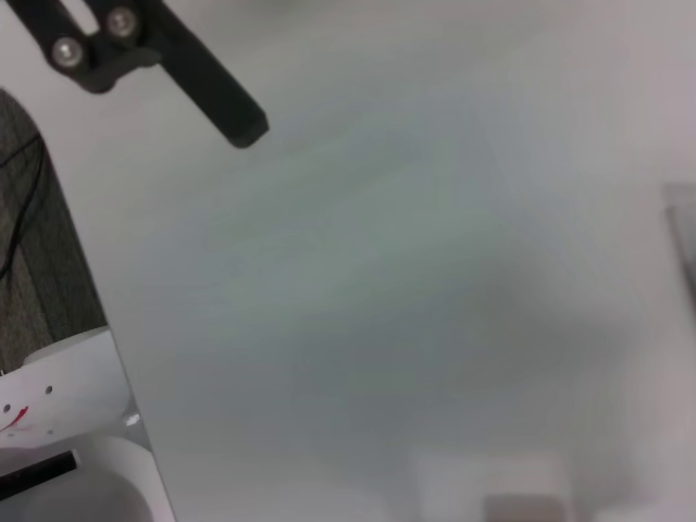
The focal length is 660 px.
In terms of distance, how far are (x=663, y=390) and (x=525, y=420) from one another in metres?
0.041

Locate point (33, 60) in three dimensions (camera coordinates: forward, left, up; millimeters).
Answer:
(235, 114, 71)

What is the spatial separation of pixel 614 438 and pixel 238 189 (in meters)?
0.140

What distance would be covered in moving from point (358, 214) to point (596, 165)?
0.075m

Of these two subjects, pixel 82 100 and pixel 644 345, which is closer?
pixel 644 345

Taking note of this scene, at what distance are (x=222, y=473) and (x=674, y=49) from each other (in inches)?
7.60

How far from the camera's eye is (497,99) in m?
0.208

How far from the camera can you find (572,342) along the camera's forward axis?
0.200 m

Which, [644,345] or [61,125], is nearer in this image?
[644,345]

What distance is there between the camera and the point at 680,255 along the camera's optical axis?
0.647ft

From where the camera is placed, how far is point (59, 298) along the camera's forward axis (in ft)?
3.997

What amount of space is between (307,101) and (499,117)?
6.3 cm

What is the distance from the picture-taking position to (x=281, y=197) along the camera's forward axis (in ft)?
0.712

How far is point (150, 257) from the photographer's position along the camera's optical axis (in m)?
0.223

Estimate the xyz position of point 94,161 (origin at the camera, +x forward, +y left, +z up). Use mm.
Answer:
(228, 90, 35)

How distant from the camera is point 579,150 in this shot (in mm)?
203

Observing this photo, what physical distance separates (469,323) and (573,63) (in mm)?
87

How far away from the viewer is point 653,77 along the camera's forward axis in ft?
0.662

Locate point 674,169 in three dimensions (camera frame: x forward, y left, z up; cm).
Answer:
(19.9, -9.6, 2.8)

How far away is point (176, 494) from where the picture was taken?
21.6cm
